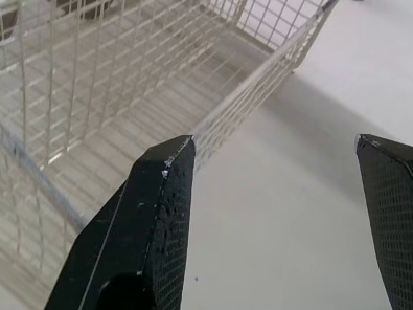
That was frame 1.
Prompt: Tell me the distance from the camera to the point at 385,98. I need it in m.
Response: 0.393 m.

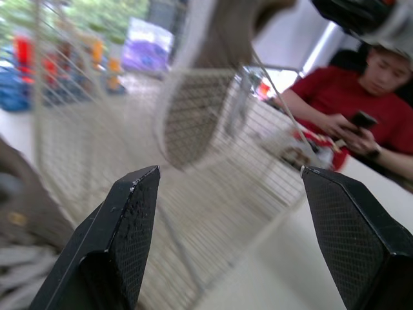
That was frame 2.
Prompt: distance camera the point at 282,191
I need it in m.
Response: 0.437 m.

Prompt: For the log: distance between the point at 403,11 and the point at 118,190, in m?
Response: 0.377 m.

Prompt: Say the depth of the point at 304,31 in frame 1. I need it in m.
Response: 0.261 m.

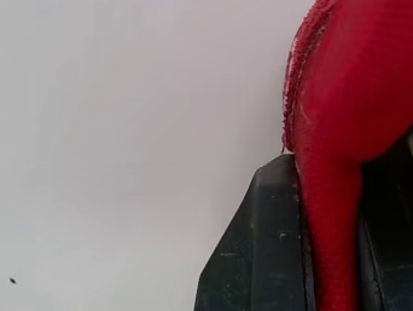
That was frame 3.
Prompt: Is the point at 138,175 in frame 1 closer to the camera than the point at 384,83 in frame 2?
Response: Yes.

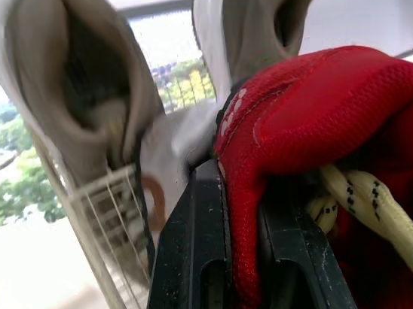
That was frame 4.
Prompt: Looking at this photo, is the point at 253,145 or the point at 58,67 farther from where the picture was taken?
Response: The point at 58,67.

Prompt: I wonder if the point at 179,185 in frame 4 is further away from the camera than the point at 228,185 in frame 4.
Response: Yes.

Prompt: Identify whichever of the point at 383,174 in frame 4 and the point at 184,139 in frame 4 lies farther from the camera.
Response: The point at 184,139 in frame 4.

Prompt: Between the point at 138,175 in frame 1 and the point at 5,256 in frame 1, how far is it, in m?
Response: 0.168 m.

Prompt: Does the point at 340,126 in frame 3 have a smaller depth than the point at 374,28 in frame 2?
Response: Yes.

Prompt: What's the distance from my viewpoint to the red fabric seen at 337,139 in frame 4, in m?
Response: 0.059 m.

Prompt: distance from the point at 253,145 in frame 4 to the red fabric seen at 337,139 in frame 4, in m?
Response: 0.017 m.

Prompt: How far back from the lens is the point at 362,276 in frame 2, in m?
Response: 0.064 m.

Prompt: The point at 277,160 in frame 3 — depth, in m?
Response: 0.079 m.

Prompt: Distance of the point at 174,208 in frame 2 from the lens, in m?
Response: 0.320 m.

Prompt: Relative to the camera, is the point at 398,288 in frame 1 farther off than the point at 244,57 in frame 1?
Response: No.

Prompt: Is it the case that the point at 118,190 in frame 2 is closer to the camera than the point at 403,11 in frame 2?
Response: Yes.

